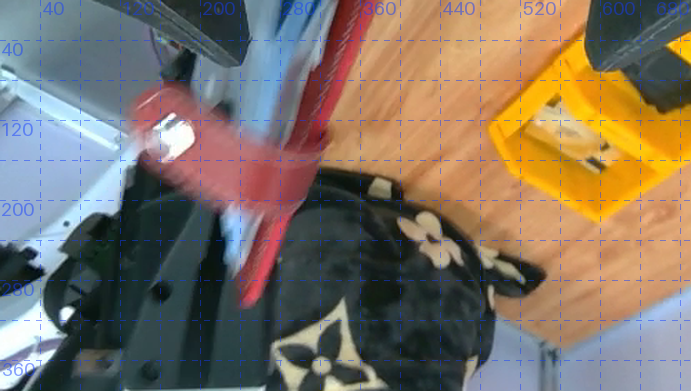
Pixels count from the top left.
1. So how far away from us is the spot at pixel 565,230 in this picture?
852 mm
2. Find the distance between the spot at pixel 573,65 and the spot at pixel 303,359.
444 mm
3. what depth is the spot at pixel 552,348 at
1120 mm
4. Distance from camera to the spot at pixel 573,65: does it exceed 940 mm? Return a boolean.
False
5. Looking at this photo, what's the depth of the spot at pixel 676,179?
731 mm
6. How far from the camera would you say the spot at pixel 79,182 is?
922 mm
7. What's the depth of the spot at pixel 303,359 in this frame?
709 mm
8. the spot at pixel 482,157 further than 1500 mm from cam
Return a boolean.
False
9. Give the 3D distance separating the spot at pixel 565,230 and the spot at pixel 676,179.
176 mm
